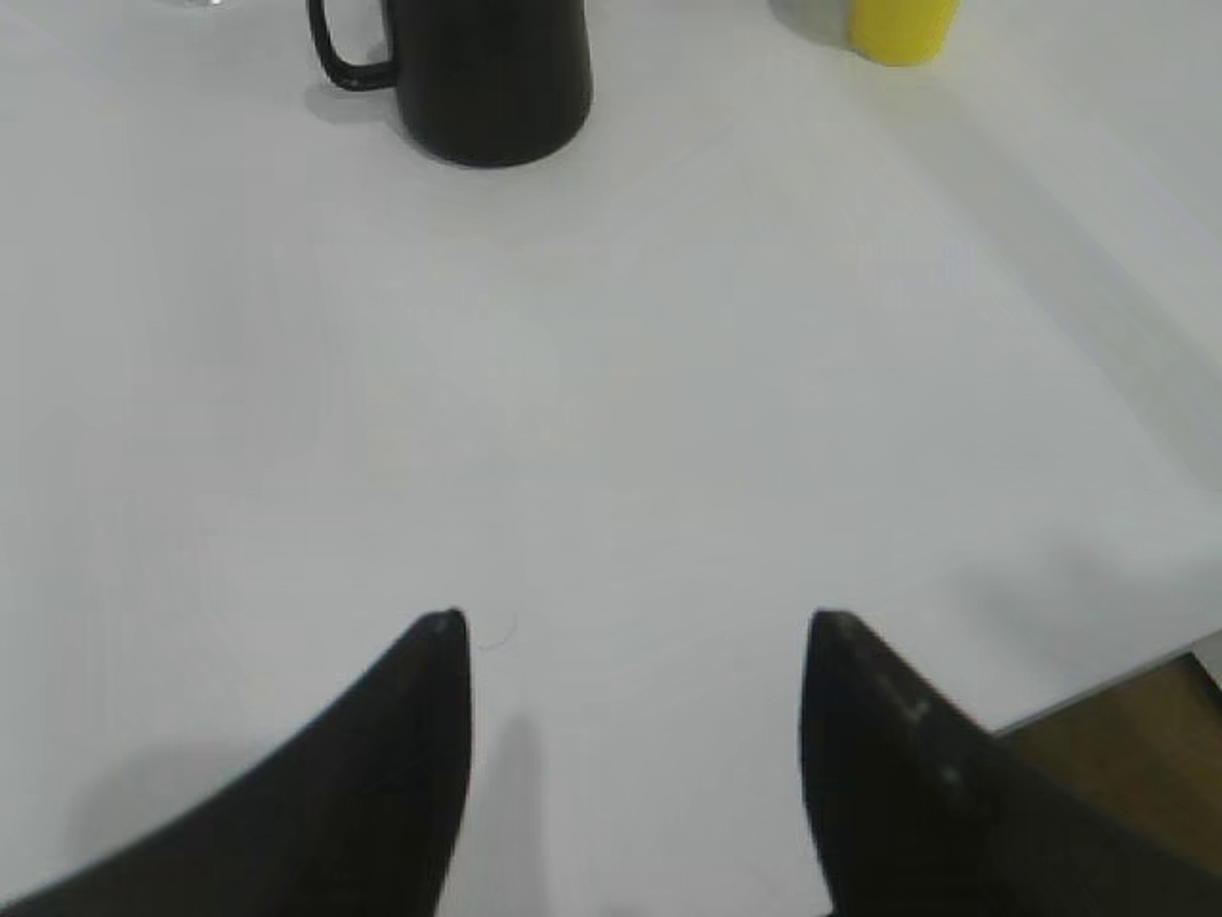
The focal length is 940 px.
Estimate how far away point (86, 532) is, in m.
0.318
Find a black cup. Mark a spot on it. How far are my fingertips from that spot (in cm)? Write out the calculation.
Where the fingertips would meet: at (629, 673), depth ≈ 12.0 cm
Black cup: at (489, 75), depth ≈ 38.3 cm
Forward = object depth - fingertip depth = 38.3 - 12.0 = 26.3 cm
Right of the fingertips ≈ -5.2 cm
Down from the fingertips ≈ -17.4 cm
Straight-line distance = sqrt(forward^2 + right^2 + down^2) = sqrt(26.3^2 + (-5.2)^2 + (-17.4)^2) = 32.0 cm
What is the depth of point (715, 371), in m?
0.352
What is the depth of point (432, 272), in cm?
38.5
